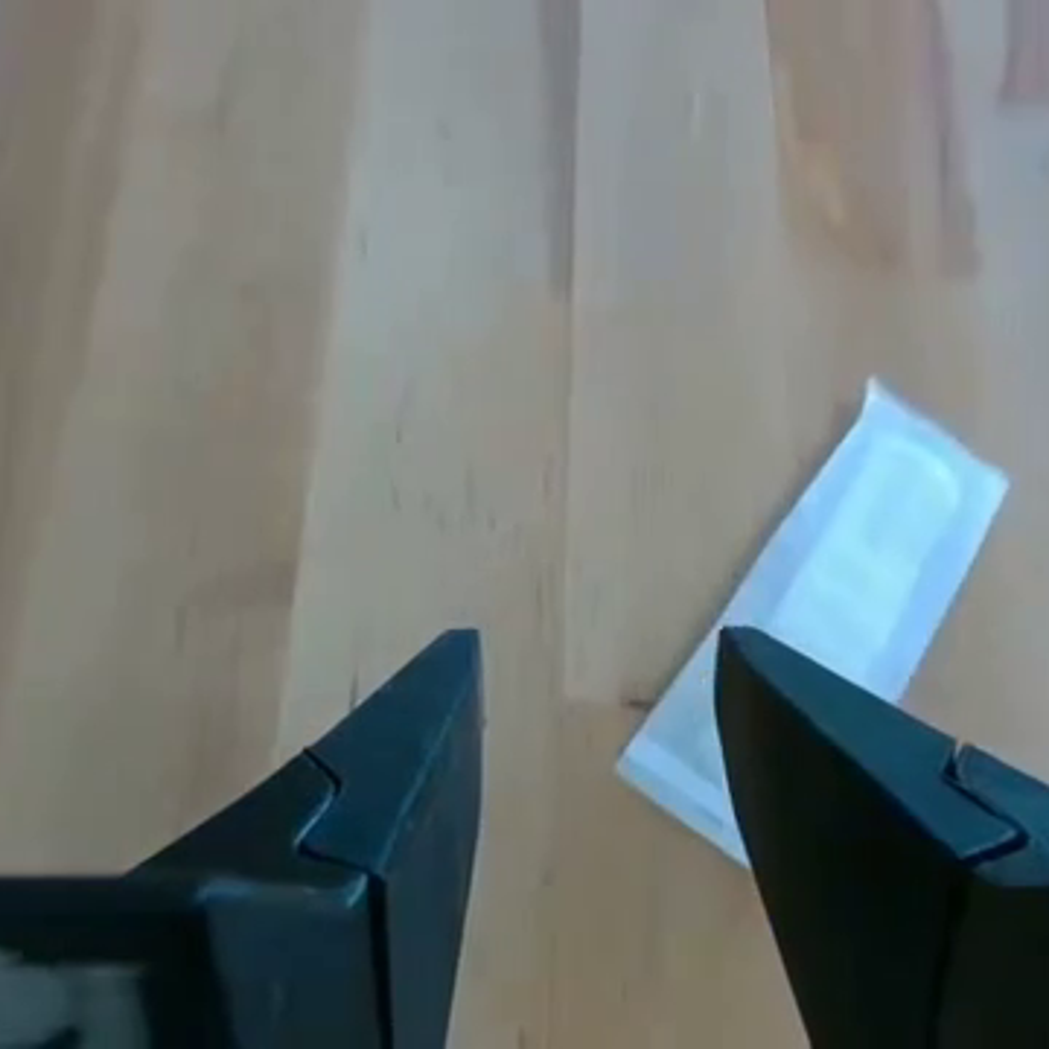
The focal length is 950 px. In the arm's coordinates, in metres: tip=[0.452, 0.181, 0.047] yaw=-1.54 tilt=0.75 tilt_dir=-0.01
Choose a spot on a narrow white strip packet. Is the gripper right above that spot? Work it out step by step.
Narrow white strip packet: pixel (849, 584)
Going straight down, the gripper lands at: (583, 747)
Offset right in the picture ≈ 0.048 m
Offset up in the picture ≈ 0.030 m
Picture right, in the arm's axes = (cos(yaw), sin(yaw)) = (cos(-1.54), sin(-1.54)) = (0.031, -1.000)
Picture up, in the arm's axes = (-sin(yaw), cos(yaw)) = (1.000, 0.031)
Move = offset right × picture right + offset up × picture up = 0.048 × (0.031, -1.000) + 0.030 × (1.000, 0.031) = (0.031, -0.047) m
New position = tip + move = (0.452, 0.181) + (0.031, -0.047) = (0.483, 0.134) m
Length of the move = √(0.031² + (-0.047)²) = 0.056 m
Lined up (within 0.02 m)? 0.056 ≥ 0.02, so no
